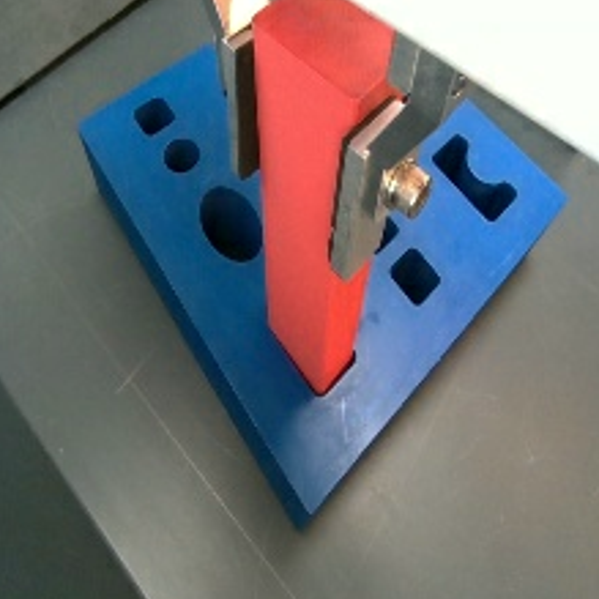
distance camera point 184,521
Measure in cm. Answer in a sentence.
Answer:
The camera sees point 184,521 at a depth of 23.2 cm.
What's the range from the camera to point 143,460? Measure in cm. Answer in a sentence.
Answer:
From the viewpoint of this photo, point 143,460 is 24.1 cm away.
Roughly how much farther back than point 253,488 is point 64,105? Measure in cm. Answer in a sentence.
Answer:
Along the viewing axis, point 64,105 lies beyond point 253,488 by 9.6 cm.
